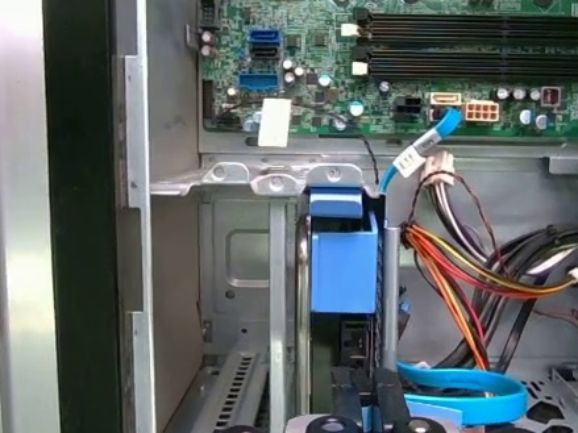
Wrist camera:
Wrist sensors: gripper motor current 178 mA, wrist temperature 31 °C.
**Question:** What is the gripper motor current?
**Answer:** The gripper motor current is 178 mA.

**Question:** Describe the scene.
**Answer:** This is a view of the inside of a desktop computer. A green circuit board runs along the top, with a blue bracket near the middle. Bundles of colourful wires and a blue cable are on the right.

**Question:** Distance to the spot at pixel column 286, row 49 exceeds distance to the spot at pixel column 212, row 169 by how much? Use a full sentence.
**Answer:** Measured from the camera, the spot at pixel column 286, row 49 sits behind the spot at pixel column 212, row 169 by 129 mm.

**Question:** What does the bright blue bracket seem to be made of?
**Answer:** The bright blue bracket seems to be made of plastic.

**Question:** i need the depth for the spot located at column 344, row 261
Use a full sentence.
**Answer:** The z-distance from the camera to the spot located at column 344, row 261 is 166 mm.

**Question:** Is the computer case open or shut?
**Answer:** The computer case is open, with its insides showing.

